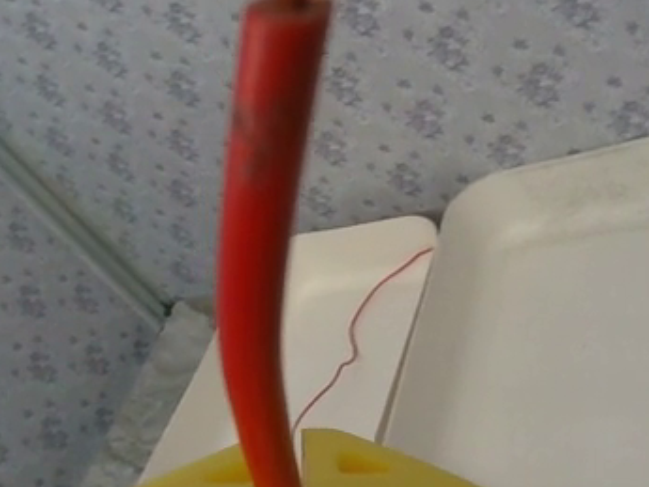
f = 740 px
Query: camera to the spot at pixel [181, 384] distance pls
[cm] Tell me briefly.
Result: The depth is 92.9 centimetres.
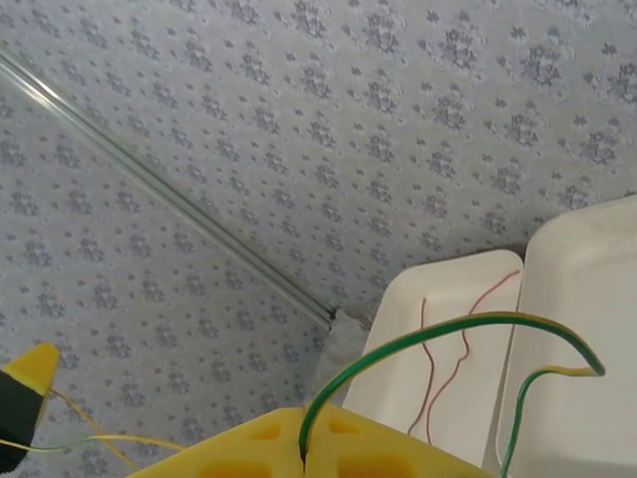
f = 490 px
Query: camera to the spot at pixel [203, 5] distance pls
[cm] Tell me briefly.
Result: The depth is 60.4 centimetres.
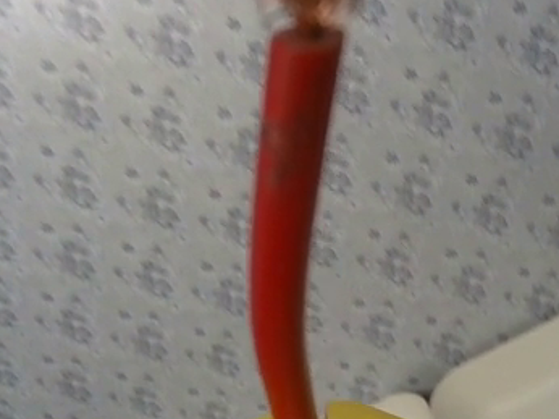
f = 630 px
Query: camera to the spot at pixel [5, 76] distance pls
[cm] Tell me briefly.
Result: The depth is 61.9 centimetres.
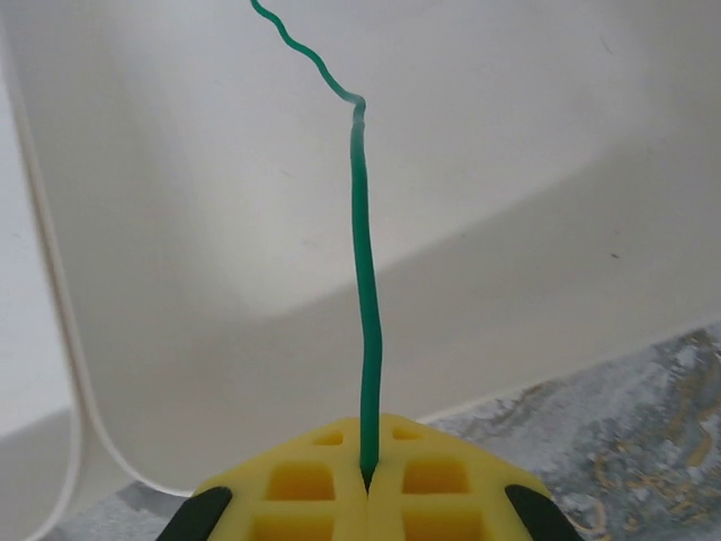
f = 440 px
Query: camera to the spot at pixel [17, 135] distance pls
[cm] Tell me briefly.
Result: The depth is 20.4 centimetres.
